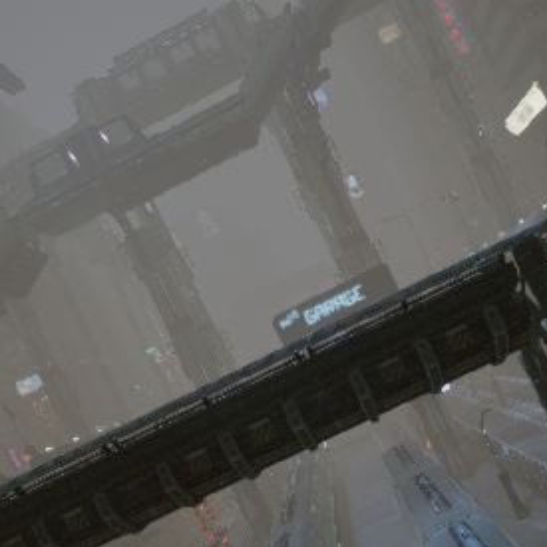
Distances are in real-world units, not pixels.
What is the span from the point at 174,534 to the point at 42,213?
32632 mm

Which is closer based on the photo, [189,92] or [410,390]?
[410,390]

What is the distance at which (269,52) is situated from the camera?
1921 inches

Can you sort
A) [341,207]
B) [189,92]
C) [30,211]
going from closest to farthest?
[30,211] < [341,207] < [189,92]

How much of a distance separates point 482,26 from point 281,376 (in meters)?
69.2

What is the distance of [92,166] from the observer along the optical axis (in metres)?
48.2

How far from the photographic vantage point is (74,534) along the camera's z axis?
465 inches

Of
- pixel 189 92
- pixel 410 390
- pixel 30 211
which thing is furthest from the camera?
pixel 189 92

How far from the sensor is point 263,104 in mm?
50362

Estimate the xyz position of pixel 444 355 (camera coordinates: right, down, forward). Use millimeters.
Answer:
(3130, 1540, 11469)

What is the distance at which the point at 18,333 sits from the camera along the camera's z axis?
211 ft

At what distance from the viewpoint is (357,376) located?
11423 millimetres

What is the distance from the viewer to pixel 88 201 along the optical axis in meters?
49.2

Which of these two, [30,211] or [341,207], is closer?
[30,211]

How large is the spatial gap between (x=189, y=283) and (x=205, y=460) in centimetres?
5240

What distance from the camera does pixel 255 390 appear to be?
11412mm

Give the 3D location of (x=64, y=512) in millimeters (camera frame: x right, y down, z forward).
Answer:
(-4229, 4850, 12278)

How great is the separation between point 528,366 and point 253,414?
6631mm

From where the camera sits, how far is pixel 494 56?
236 ft

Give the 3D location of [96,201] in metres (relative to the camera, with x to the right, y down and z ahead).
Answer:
(-13.19, -4.87, 49.94)

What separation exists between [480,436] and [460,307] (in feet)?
127

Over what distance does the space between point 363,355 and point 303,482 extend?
35963 mm
